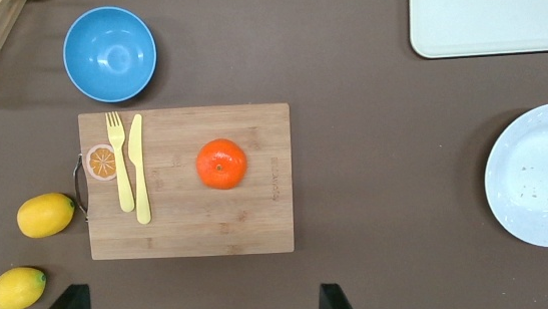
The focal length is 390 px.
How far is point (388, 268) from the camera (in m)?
0.63
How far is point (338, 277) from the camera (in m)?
0.64
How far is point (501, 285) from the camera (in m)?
0.63
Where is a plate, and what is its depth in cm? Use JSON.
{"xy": [518, 161], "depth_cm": 60.5}
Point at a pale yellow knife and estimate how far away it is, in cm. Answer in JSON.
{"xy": [143, 214], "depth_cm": 61.5}
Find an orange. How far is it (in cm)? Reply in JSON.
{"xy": [221, 161], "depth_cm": 55.3}
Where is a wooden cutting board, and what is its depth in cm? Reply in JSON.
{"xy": [199, 221], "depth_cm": 61.7}
